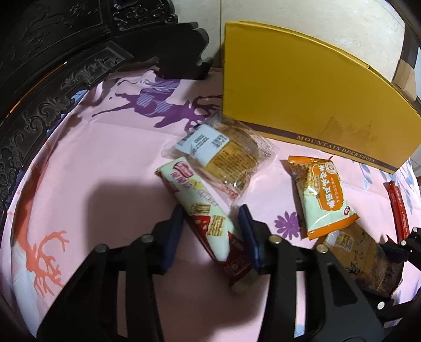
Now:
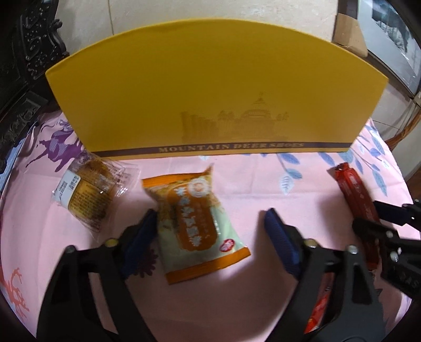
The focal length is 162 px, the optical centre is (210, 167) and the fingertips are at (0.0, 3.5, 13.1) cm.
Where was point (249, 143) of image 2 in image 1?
[350, 150]
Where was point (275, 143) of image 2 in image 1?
[362, 155]
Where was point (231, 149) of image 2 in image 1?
[339, 151]
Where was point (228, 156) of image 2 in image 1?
[335, 155]
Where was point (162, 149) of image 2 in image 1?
[299, 137]
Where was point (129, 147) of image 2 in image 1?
[274, 126]
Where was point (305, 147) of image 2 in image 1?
[374, 163]
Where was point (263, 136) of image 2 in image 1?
[358, 148]
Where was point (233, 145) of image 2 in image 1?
[342, 148]
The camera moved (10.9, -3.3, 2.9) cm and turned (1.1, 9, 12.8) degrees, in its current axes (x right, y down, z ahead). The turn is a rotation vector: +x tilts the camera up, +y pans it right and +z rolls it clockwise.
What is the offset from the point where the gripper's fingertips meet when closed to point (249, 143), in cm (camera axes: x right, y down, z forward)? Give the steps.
Match in image 1: (350, 150)
Lens distortion: too large to triangulate
Depth ≈ 14.3 cm
Right of the camera ≈ 3.6 cm
Down from the camera ≈ -2.2 cm
From the fingertips = (right, down, depth) − fingertips = (3.6, -2.2, 14.3) − (0.0, 3.5, 13.1) = (3.6, -5.7, 1.2) cm
Between the fingers? no
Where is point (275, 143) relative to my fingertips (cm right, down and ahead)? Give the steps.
Match in image 1: (362, 155)
Lens distortion: too large to triangulate
Depth ≈ 14.4 cm
Right of the camera ≈ 6.3 cm
Down from the camera ≈ -2.3 cm
From the fingertips = (right, down, depth) − fingertips = (6.3, -2.3, 14.4) − (0.0, 3.5, 13.1) = (6.3, -5.8, 1.3) cm
Between the fingers? no
